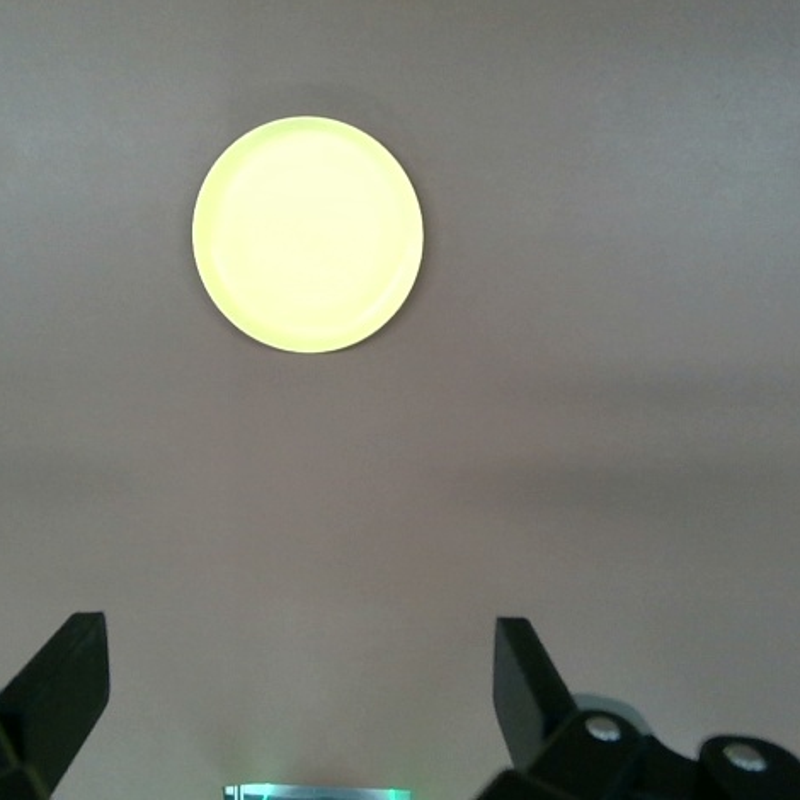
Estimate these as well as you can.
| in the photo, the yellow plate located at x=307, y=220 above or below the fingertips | Above. |
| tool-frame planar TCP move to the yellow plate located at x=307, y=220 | 0.022 m left; 0.157 m up. |
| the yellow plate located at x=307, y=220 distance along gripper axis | 0.395 m. |
